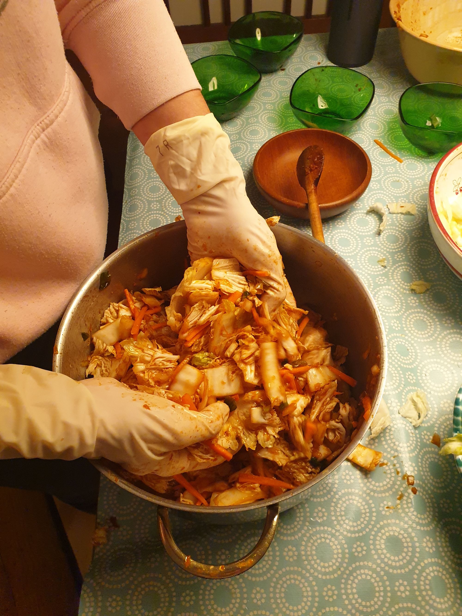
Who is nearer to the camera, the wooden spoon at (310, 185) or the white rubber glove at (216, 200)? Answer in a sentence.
Between the wooden spoon at (310, 185) and the white rubber glove at (216, 200), the one that comes first in depth is the white rubber glove.

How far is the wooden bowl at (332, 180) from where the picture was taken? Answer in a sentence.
The wooden bowl at (332, 180) sits 23.1in from the camera.

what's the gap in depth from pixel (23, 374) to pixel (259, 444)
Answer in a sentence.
The range offset of pixel (259, 444) beyond pixel (23, 374) is 2.1in.

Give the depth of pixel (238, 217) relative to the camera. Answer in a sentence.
The z-distance from the camera to pixel (238, 217) is 17.4in.

